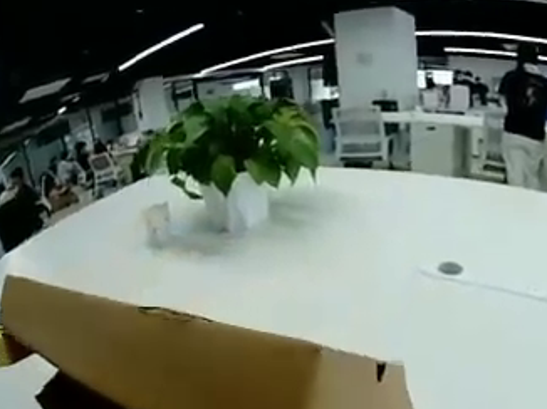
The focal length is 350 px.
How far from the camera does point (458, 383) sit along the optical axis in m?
0.275

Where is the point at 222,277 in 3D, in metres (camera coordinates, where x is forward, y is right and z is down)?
(0.578, -0.086, 0.118)

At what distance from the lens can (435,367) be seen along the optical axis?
303 mm

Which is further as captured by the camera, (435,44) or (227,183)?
(435,44)

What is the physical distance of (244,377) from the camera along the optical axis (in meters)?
0.095

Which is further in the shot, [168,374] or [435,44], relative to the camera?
[435,44]

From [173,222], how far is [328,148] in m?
3.444

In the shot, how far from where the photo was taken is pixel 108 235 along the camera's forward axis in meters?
0.983

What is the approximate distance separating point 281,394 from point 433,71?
6.605 metres

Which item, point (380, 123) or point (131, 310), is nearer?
point (131, 310)

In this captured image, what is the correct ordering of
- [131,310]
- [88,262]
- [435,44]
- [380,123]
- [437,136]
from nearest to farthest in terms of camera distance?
1. [131,310]
2. [88,262]
3. [437,136]
4. [380,123]
5. [435,44]

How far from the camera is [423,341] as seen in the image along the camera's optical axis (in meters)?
0.344

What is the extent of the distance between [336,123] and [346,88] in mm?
2462

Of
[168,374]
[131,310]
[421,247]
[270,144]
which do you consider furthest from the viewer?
[270,144]

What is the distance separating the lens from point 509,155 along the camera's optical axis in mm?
2368

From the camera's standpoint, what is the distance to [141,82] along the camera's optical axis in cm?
610.4

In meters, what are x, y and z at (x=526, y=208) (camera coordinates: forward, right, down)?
(0.702, 0.592, -0.028)

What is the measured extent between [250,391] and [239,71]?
6.802 meters

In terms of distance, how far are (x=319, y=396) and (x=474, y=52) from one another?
687.6 cm

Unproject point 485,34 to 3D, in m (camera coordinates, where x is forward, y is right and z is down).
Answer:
(4.880, 3.302, -3.247)

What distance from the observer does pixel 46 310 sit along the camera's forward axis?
17.9cm

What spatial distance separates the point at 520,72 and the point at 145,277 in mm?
2766

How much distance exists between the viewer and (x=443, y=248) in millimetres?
548
